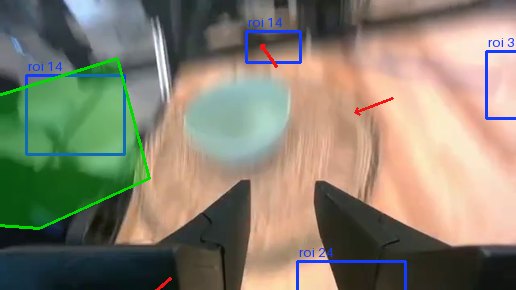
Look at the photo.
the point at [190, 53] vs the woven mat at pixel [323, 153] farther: the point at [190, 53]
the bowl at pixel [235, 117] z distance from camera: 0.421 meters
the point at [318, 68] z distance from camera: 0.518 meters
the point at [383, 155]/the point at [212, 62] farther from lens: the point at [212, 62]
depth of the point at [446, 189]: 0.305 meters
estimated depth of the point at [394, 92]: 0.431 meters
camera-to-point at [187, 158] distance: 0.418 meters
